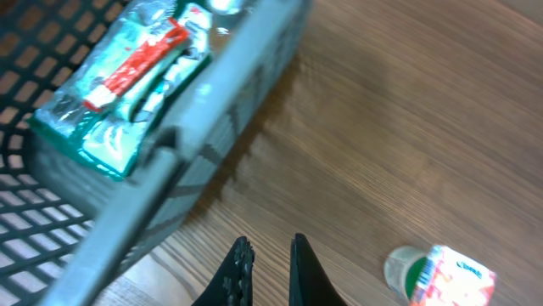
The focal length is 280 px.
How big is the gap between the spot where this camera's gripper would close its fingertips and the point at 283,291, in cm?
3.3

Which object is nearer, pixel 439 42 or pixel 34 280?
pixel 34 280

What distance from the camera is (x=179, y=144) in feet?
0.36

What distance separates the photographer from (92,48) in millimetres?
367

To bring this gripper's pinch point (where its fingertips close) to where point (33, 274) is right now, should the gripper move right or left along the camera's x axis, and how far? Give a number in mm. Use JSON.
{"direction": "left", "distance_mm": 192}

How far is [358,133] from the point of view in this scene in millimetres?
398

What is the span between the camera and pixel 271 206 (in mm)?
380

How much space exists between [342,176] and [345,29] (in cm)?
22.8

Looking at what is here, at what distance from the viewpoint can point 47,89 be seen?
0.35 meters

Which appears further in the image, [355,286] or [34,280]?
[355,286]

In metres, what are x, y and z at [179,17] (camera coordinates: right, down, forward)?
(-0.124, -0.182, 0.367)

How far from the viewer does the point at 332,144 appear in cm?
39.5

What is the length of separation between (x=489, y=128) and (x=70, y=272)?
19.80 inches

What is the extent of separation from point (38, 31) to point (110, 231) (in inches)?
13.13

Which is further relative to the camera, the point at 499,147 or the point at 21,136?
the point at 499,147

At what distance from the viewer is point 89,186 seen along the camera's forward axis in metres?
0.35

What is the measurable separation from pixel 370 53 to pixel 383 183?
19.8 cm

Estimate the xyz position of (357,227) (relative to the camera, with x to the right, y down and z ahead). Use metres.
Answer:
(0.117, 0.101, 0.376)

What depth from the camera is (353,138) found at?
39.6cm

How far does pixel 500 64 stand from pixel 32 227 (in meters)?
0.64

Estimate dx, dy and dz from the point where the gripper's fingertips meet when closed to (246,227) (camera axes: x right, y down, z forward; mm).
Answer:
(-34, 66, 280)

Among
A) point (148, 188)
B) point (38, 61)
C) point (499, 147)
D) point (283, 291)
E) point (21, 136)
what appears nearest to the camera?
point (283, 291)

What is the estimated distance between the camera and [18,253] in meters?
0.23

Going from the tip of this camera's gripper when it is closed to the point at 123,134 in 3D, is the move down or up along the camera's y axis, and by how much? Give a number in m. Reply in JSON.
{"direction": "up", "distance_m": 0.058}

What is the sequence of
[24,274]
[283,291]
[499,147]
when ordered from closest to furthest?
1. [283,291]
2. [24,274]
3. [499,147]

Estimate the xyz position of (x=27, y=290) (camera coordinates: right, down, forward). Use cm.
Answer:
(-18.4, 10.2, 20.5)

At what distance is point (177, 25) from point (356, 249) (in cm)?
37.7
